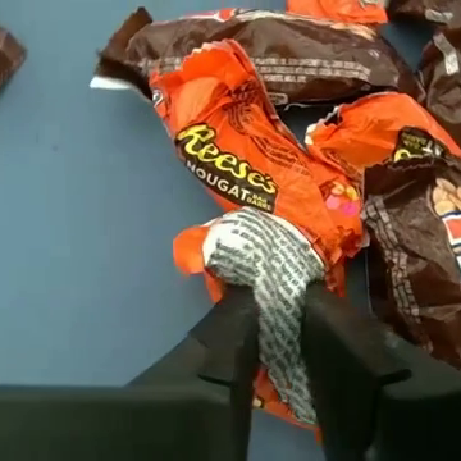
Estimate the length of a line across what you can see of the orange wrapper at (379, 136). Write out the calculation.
Real span ≈ 3.2 cm
Opposite edges: (316, 156), (434, 120)
Apparent span = √((434 - 316)² + (156 - 120)²) = 123 px
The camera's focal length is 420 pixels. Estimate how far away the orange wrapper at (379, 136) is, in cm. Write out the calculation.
Depth = focal length · real span / apparent span = 420 · 3.2 / 123 = 10.9 cm
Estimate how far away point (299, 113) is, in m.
0.13
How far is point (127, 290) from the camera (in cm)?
12.1
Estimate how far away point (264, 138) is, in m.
0.11
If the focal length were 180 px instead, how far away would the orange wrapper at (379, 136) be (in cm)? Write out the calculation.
Depth = focal length · real span / apparent span = 180 · 3.2 / 123 = 4.7 cm
